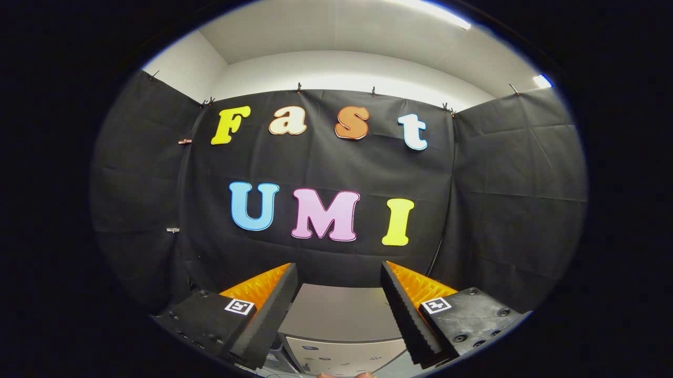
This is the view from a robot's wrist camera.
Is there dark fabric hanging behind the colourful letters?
Yes, there is.
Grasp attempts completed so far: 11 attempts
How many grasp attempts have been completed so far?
So far, 11 grasp attempts have been completed.
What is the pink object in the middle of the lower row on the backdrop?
It is a large letter M.
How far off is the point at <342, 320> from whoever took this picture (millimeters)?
350 millimetres.
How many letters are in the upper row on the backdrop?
Four letters.
